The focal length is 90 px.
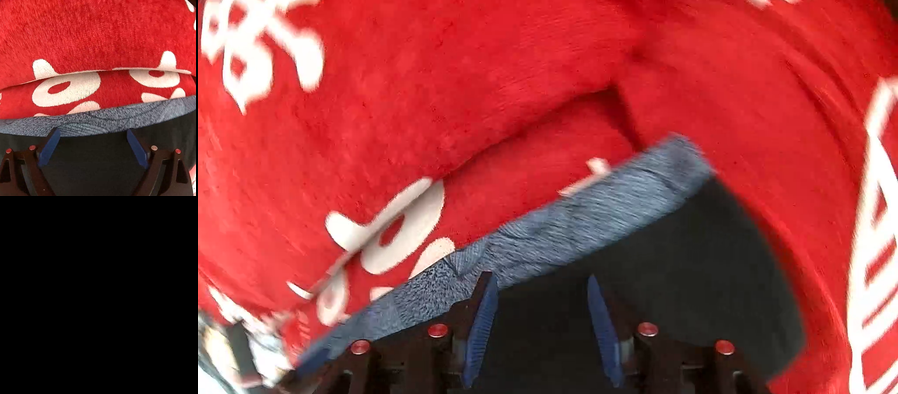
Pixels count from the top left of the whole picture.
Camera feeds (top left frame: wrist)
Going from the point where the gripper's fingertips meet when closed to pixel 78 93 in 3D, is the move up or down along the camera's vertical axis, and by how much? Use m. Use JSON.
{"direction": "up", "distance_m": 0.049}

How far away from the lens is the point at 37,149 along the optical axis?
63 mm

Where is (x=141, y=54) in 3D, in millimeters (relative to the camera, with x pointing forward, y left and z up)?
(127, -70, 70)

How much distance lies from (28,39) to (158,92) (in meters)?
0.25

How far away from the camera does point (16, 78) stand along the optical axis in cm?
14.3

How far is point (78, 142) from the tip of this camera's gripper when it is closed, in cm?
3.5

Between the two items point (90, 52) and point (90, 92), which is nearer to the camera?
point (90, 52)

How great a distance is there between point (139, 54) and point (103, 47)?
0.190 feet

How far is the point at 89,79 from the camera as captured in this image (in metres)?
0.18

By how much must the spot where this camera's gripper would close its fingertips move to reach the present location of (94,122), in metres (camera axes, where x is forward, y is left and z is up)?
(0.010, -0.002, 0.004)

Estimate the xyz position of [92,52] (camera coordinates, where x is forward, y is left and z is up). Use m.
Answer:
(0.123, 0.007, 0.066)

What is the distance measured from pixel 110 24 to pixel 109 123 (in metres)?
0.14

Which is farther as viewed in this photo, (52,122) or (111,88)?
(111,88)

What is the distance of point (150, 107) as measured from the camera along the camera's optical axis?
0.480 ft

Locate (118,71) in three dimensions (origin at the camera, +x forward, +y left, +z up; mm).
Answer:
(183, -42, 55)

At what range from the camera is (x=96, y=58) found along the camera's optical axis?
0.13m

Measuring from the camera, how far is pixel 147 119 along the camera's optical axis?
0.459ft

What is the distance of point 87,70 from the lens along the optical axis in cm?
14.6

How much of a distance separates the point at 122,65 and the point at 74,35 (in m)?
0.09

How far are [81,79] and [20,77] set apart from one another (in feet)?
0.44

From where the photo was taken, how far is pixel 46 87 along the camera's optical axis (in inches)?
7.07

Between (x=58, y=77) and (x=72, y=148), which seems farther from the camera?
(x=58, y=77)

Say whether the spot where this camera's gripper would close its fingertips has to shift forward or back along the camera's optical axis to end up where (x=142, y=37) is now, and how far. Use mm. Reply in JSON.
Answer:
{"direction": "back", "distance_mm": 23}

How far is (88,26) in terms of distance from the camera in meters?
0.09
